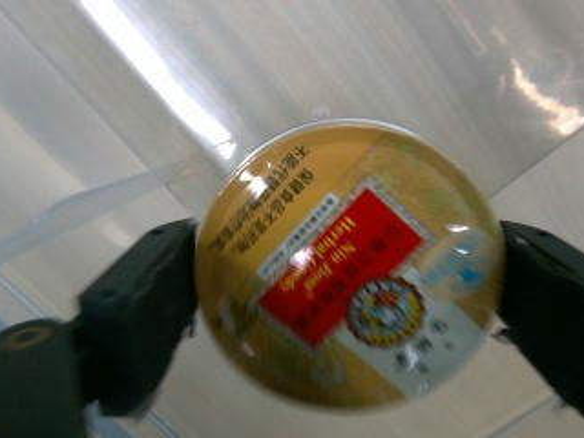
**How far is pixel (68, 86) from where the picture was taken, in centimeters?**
15.7 centimeters from the camera.

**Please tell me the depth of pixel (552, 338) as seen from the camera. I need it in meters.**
Roughly 0.073 meters from the viewpoint.

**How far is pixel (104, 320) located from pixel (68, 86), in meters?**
Straight line: 0.127 meters.

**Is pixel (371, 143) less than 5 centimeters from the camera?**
No

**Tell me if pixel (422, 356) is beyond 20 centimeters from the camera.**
No

